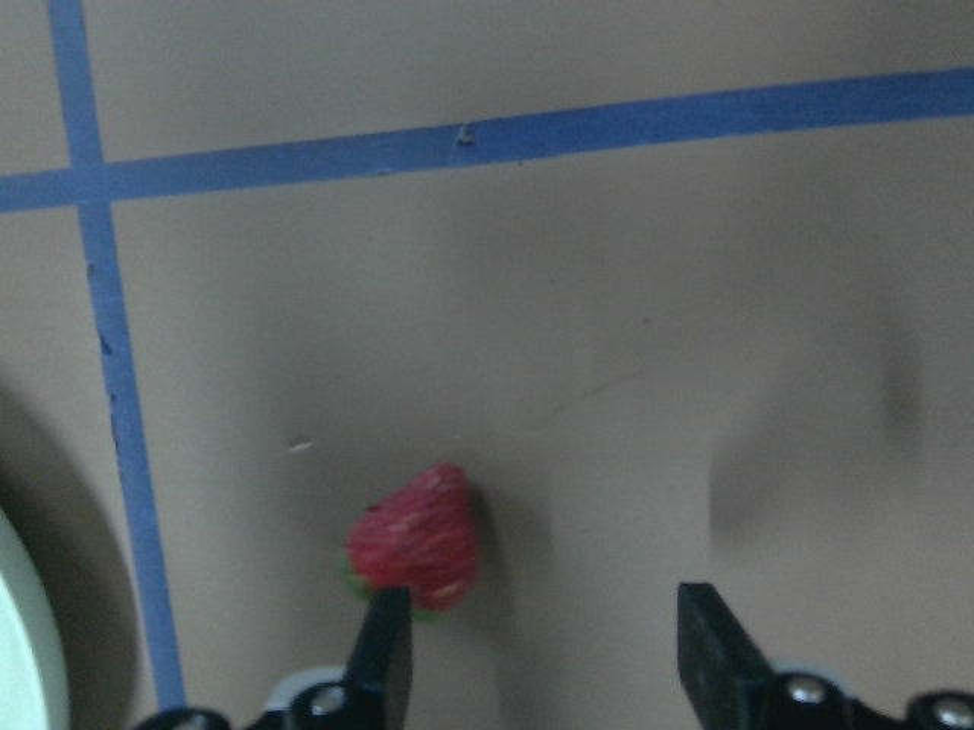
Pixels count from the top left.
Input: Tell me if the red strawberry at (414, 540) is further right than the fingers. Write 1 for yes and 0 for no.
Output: 0
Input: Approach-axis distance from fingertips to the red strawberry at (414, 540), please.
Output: The forward distance from the fingertips along the approach axis to the red strawberry at (414, 540) is 0.015 m.
